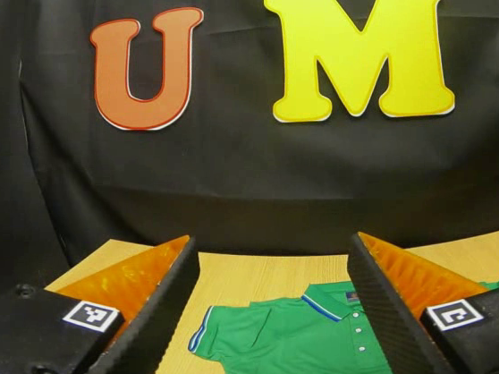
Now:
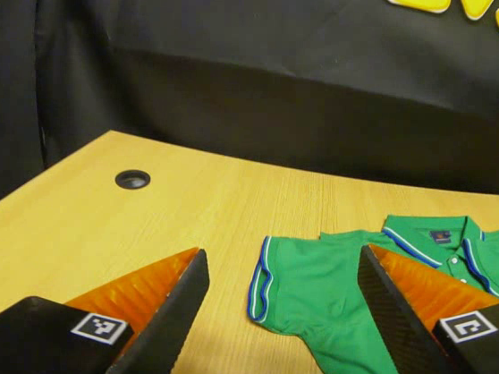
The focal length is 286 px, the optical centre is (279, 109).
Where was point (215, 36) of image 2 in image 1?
[160, 170]
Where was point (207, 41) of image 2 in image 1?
[156, 175]
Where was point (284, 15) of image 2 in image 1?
[202, 149]
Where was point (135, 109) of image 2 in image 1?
[124, 224]
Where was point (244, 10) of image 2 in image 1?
[173, 149]
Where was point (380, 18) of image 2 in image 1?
[277, 137]
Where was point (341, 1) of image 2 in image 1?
[239, 130]
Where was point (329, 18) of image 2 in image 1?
[234, 145]
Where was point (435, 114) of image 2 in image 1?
[351, 200]
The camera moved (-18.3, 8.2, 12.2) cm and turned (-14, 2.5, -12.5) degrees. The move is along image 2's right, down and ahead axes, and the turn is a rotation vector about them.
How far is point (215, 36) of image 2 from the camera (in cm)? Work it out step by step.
Match in image 1: (160, 170)
Lens distortion: too large to triangulate
Estimated depth ≈ 42.6 cm
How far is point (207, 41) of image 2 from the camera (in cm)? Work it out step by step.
Match in image 1: (156, 175)
Lens distortion: too large to triangulate
Estimated depth ≈ 42.9 cm
